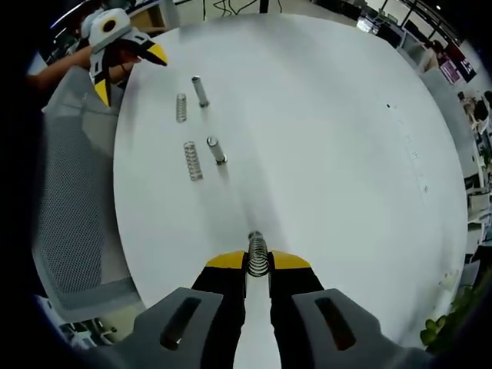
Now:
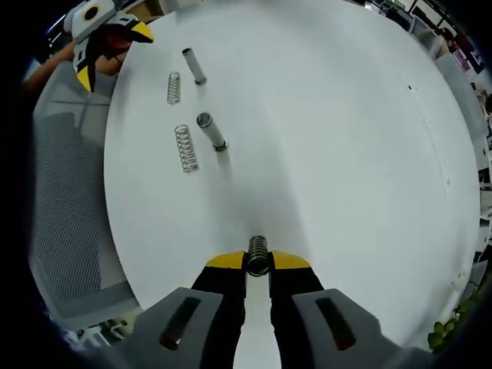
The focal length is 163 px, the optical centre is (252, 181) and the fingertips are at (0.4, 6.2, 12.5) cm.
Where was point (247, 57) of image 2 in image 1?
[244, 83]
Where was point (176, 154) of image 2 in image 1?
[184, 165]
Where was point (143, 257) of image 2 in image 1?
[149, 253]
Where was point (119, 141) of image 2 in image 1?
[129, 151]
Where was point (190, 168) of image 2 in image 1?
[196, 177]
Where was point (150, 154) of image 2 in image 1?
[160, 164]
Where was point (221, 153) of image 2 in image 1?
[221, 166]
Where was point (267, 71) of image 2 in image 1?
[260, 97]
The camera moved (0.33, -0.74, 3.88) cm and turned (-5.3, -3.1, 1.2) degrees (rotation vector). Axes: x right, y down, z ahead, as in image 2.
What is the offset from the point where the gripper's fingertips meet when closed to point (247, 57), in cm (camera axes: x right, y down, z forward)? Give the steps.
In image 1: (244, 83)
Lens distortion: too large to triangulate
Depth: about 17.9 cm
Right of the camera: about -0.6 cm
Down from the camera: about -17.4 cm
Offset = (right, down, depth) - fingertips = (-0.6, -17.4, 17.9) - (0.4, 6.2, 12.5) = (-1.0, -23.6, 5.4) cm
Would closing now pinch that exact spot? no
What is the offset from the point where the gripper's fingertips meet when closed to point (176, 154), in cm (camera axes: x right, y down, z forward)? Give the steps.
In image 1: (184, 165)
Lens distortion: too large to triangulate
Depth: about 16.3 cm
Right of the camera: about -8.3 cm
Down from the camera: about -3.0 cm
Offset = (right, down, depth) - fingertips = (-8.3, -3.0, 16.3) - (0.4, 6.2, 12.5) = (-8.7, -9.2, 3.8) cm
Would closing now pinch that exact spot? no
